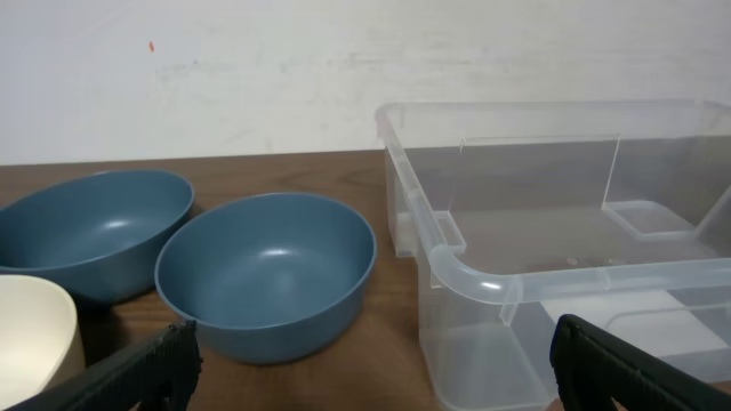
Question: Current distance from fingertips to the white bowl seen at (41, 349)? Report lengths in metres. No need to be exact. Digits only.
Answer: 0.29

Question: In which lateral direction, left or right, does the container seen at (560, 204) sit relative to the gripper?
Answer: right

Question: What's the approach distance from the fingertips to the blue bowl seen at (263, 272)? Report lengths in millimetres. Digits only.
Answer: 211

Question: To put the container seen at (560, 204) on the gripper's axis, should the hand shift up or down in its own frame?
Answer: down

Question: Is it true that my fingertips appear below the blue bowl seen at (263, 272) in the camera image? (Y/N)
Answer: Y

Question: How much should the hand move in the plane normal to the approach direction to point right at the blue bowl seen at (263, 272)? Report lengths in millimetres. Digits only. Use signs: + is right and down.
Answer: [-97, 134]

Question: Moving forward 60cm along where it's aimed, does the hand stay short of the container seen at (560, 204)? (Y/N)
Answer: N

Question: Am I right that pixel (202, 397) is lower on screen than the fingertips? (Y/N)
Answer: Y

